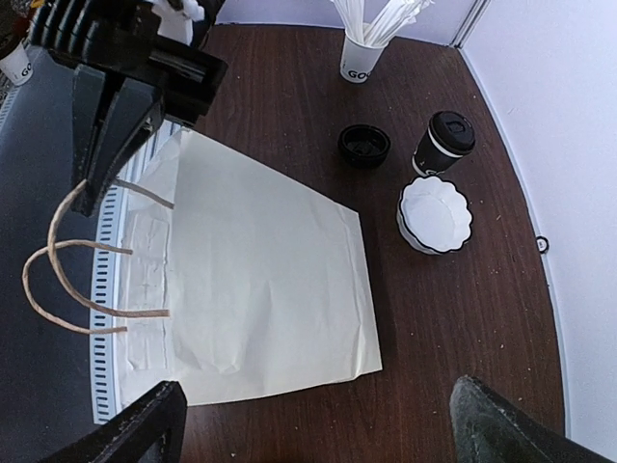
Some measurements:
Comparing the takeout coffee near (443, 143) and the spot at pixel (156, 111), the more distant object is the takeout coffee near (443, 143).
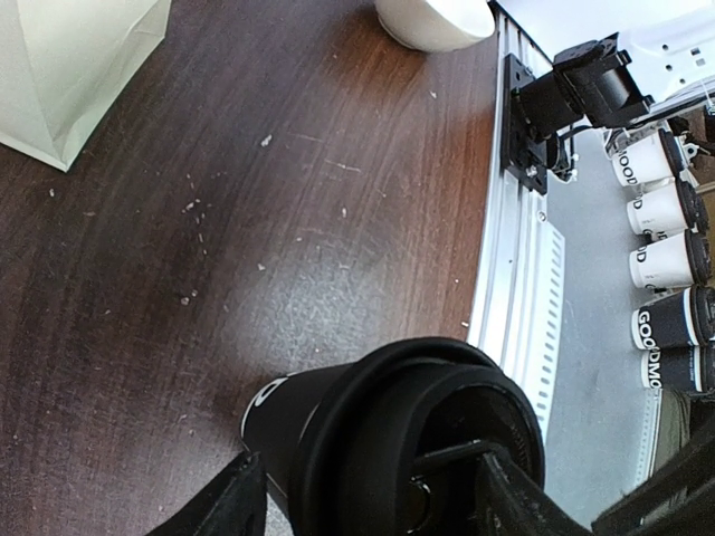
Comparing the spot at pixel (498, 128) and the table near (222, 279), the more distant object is the spot at pixel (498, 128).
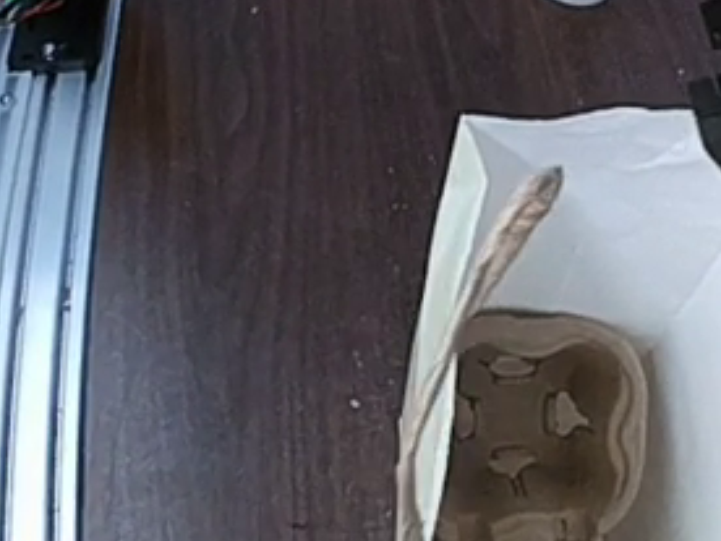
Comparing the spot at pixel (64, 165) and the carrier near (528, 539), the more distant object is the spot at pixel (64, 165).
